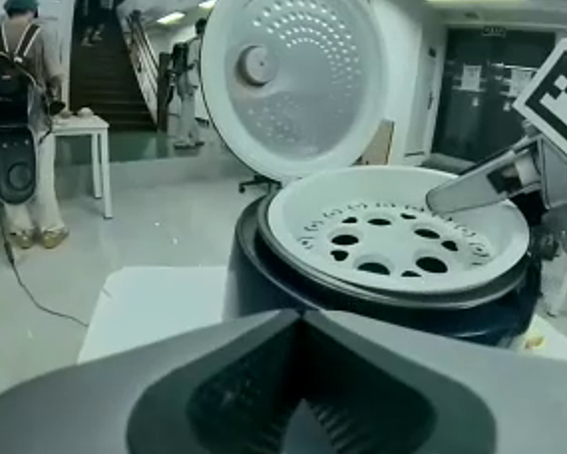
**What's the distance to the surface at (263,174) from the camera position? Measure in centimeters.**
32.6 cm

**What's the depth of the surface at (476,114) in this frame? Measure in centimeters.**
387.3 cm

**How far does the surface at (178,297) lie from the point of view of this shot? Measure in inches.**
18.5 in

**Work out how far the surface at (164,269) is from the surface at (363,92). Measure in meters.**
0.443 m

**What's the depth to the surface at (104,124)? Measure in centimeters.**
196.7 cm

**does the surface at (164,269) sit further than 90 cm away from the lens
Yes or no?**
no

